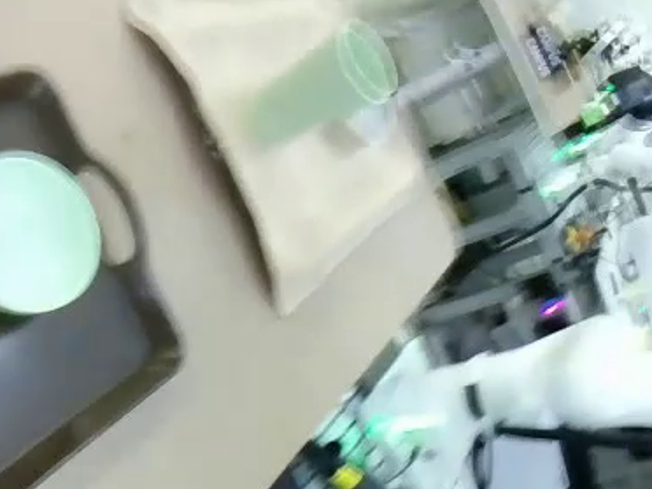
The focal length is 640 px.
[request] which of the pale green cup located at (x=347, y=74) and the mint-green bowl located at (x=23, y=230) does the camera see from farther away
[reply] pale green cup
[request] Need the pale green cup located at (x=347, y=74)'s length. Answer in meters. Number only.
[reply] 0.175
